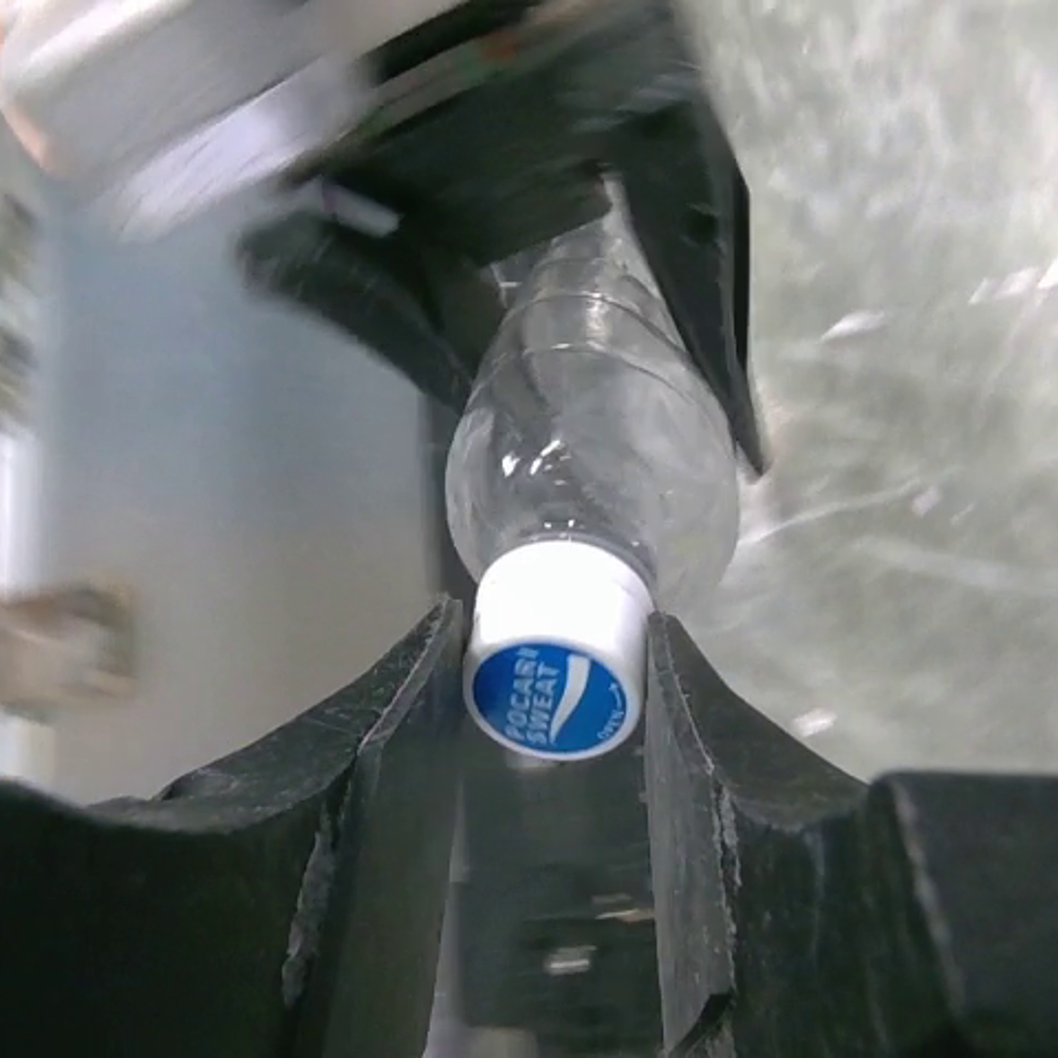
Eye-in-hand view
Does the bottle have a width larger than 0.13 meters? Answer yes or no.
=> no
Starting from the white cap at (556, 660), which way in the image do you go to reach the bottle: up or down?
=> up
